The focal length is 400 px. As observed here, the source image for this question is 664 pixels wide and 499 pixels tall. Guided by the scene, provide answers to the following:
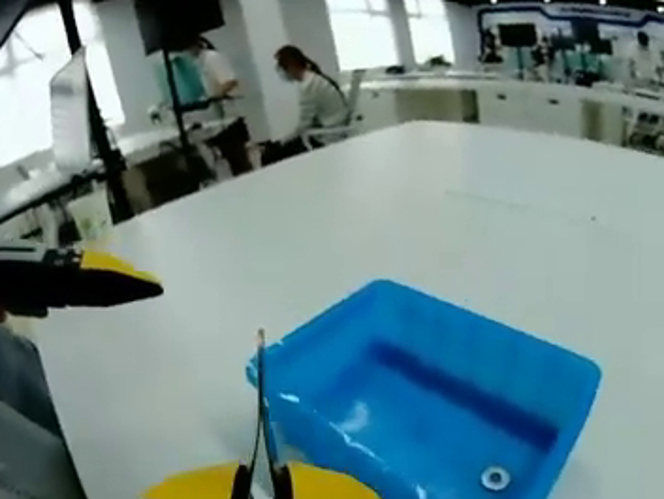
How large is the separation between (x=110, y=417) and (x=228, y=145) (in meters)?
2.516

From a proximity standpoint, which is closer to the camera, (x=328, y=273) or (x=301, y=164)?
(x=328, y=273)

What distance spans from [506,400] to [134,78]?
4.399 m

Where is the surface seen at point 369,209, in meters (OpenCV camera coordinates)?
(0.054, -0.055, 0.556)

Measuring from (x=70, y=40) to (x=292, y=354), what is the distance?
34.36 inches

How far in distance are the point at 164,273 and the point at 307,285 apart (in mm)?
188

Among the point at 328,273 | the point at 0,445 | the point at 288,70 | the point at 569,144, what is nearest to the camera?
the point at 0,445

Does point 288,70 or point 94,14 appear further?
point 94,14

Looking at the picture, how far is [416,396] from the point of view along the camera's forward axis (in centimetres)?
24.1

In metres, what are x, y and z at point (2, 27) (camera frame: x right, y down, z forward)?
(-0.681, -0.516, 0.539)

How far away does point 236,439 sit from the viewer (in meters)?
0.223

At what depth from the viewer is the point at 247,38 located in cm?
394.2

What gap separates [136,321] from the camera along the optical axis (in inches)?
14.15

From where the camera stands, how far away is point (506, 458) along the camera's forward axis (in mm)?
187

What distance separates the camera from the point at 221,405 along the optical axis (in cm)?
25.1

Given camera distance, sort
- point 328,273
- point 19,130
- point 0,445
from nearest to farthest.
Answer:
point 0,445
point 328,273
point 19,130

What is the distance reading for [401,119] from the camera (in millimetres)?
3037

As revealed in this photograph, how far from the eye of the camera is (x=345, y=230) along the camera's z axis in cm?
50.0

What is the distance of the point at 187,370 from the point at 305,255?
203mm

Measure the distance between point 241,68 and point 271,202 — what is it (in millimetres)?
4153

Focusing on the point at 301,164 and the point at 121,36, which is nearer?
the point at 301,164

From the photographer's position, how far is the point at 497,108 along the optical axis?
8.030 feet

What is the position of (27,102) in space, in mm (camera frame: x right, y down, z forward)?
(-2841, -1506, 2800)
